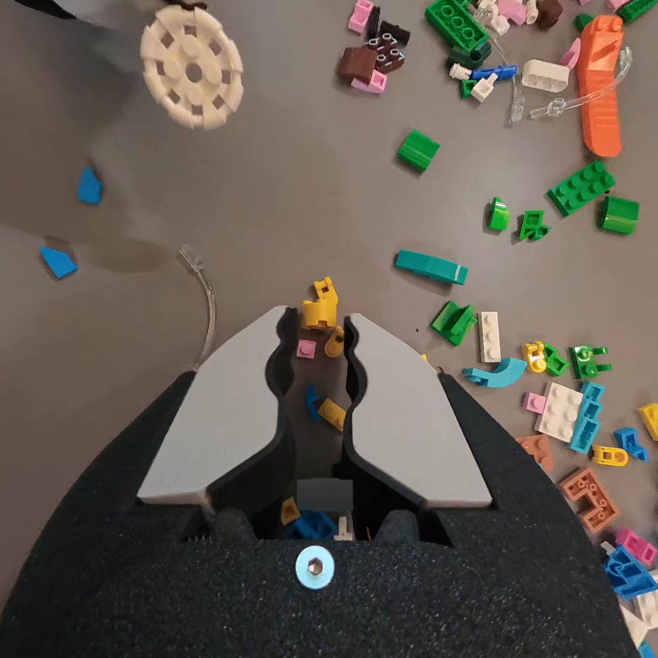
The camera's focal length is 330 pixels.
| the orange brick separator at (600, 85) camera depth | 7.1 inches. |
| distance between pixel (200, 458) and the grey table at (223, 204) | 5.0 inches. |
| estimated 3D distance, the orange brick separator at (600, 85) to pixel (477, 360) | 6.2 inches. |
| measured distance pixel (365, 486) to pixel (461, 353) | 4.2 inches. |
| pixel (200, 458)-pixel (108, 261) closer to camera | Pixel (200, 458). |
